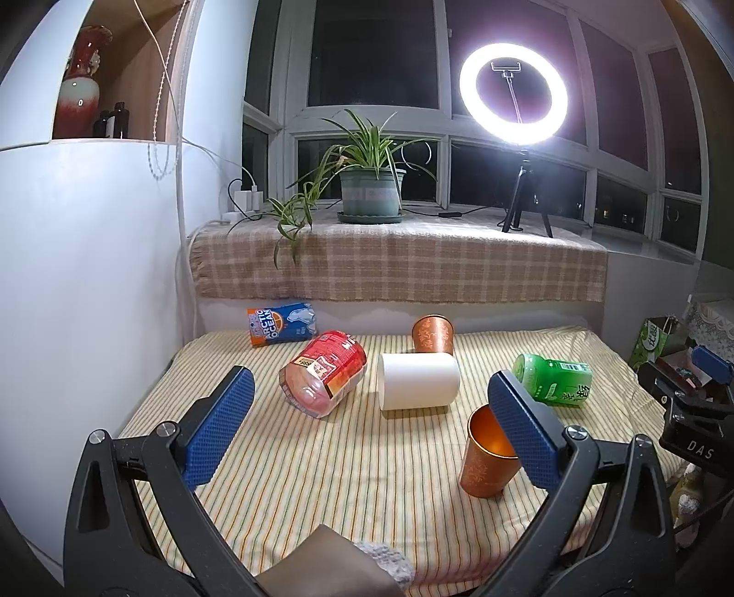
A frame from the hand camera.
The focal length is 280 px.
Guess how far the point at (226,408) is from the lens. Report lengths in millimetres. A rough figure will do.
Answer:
83 millimetres
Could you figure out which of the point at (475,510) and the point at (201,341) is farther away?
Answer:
the point at (201,341)
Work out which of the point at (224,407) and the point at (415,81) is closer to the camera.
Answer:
the point at (224,407)
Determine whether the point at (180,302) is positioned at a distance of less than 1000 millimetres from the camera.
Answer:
yes
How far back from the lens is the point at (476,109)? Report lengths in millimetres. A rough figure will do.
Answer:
501 millimetres
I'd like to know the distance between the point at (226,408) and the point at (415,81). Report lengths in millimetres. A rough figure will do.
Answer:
1356 millimetres
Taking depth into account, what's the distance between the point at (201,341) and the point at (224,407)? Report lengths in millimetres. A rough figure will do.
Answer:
487 millimetres
